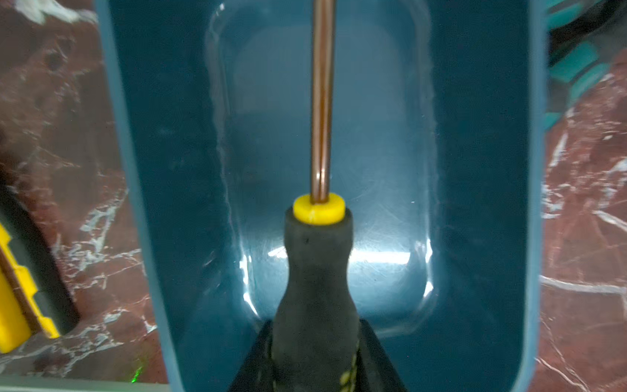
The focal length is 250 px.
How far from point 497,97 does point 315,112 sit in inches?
3.72

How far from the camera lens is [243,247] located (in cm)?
16.8

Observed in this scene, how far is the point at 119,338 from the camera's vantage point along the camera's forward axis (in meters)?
0.189

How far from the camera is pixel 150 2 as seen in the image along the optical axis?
110 millimetres

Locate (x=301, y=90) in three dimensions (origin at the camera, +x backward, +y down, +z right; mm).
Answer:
(-153, -61, -7)

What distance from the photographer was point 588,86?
13.1cm

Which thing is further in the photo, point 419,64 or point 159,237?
point 419,64

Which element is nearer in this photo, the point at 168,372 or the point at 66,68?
the point at 168,372

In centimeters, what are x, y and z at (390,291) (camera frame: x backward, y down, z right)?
(-17.0, 6.0, 5.2)

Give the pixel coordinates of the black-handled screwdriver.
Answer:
[317, 260]

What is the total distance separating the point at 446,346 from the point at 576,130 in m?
0.152

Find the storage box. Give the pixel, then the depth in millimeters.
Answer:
[491, 159], 116 millimeters

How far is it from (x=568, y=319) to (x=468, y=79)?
7.12 inches

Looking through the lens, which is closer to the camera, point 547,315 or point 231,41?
point 231,41

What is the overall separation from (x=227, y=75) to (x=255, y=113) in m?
0.027

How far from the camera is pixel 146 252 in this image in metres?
0.107

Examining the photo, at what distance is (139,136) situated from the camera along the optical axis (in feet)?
0.344

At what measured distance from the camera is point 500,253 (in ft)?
0.389

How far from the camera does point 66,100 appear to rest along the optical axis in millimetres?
161
